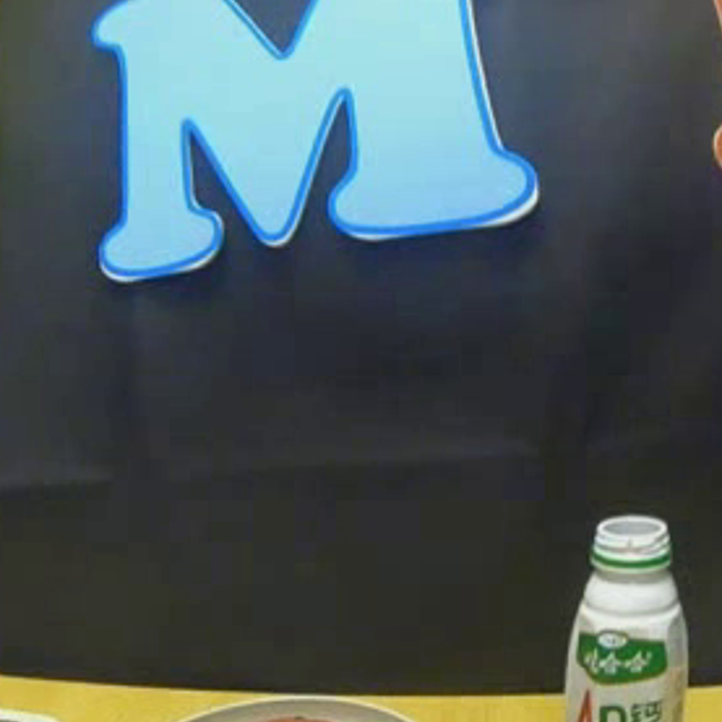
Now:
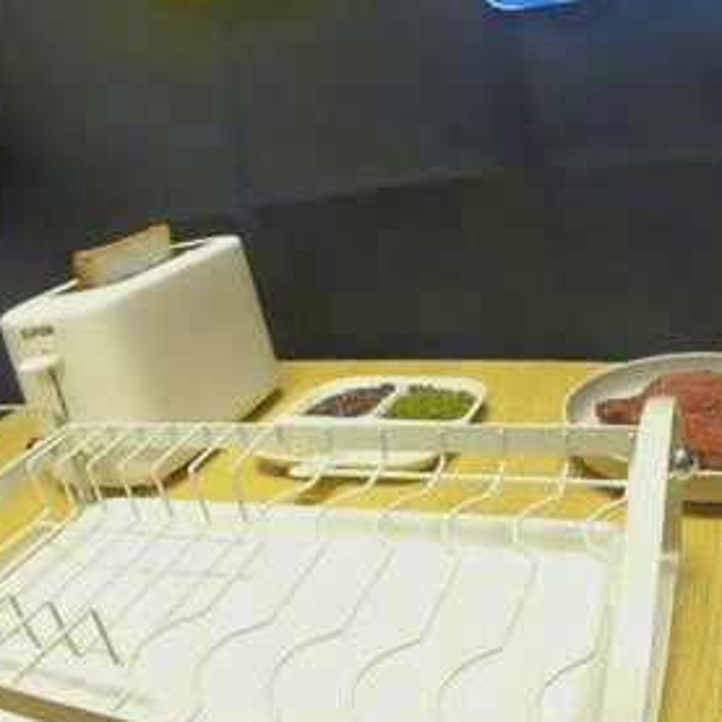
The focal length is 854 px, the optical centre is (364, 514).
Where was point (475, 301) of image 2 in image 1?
[77, 609]
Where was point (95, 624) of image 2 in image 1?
out of view
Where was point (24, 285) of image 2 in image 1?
out of view
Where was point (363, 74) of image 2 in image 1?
out of view
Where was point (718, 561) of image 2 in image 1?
out of view
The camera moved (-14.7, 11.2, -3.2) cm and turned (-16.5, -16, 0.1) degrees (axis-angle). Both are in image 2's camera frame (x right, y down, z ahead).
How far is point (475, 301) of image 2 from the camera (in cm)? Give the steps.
Match in image 1: (77, 609)
Lens distortion: too large to triangulate
Depth by eye: about 77.0 cm
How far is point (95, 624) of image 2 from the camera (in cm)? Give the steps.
Match in image 1: out of view, so can't triangulate
Depth by eye: about 43.4 cm
